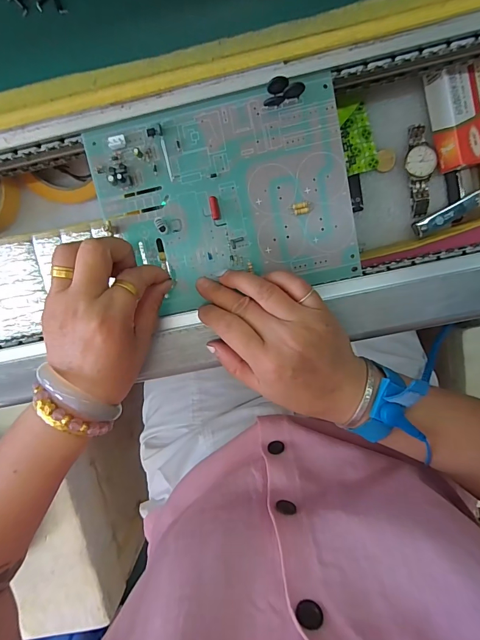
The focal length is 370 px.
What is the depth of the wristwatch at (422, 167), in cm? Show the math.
Edges: (421, 124), (421, 219)
Real span ≈ 8.7 cm
Span in pixels = 219 - 124 = 95 px
Distance = focal length × real span / span in pixels = 370 × 8.7 / 95 = 33.9 cm
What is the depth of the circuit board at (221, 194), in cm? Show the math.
Edges: (102, 215), (346, 164)
Real span ≈ 18.6 cm
Span in pixels = √((346 - 102)² + (215 - 164)²) = 249 px
Distance = focal length × real span / span in pixels = 370 × 18.6 / 249 = 27.6 cm
